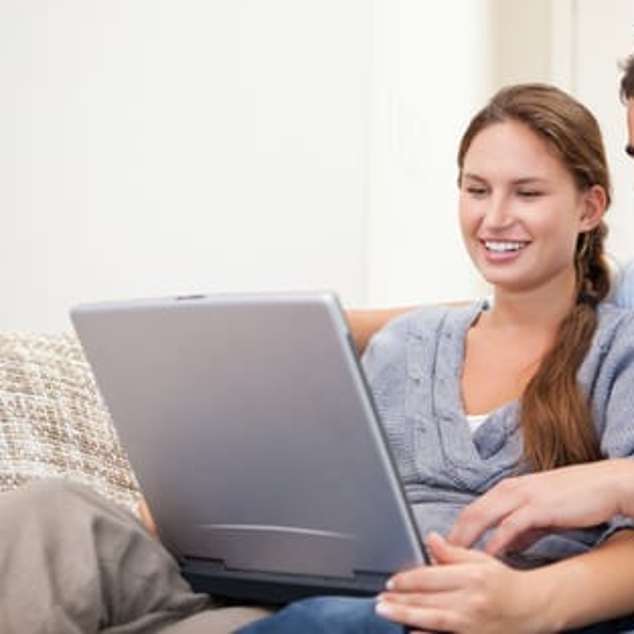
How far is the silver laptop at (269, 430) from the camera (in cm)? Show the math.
Endpoints: (186, 295), (294, 600)
True span ≈ 27.8 cm
Span in the image = sqrt((294 - 186)^2 + (600 - 295)^2) = 324 px
Focal length ≈ 2710 px
Distance = focal length * true span / span in the image = 2710 * 27.8 / 324 = 232.5 cm
